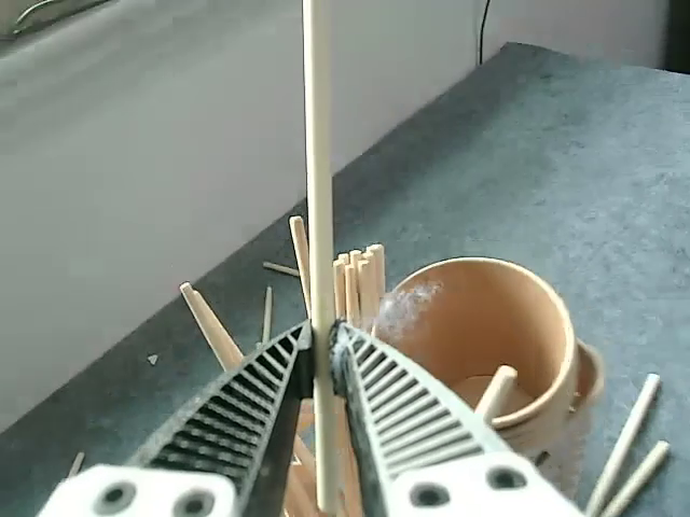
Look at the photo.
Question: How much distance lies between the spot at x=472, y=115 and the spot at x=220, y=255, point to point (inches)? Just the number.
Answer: 14.3

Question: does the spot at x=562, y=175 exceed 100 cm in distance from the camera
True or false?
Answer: False.

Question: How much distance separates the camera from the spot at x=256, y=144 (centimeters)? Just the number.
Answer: 54.4

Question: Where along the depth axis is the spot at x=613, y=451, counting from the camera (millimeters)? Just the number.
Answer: 328

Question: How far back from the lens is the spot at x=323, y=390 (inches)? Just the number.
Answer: 5.4

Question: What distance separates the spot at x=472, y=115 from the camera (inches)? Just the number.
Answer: 24.9

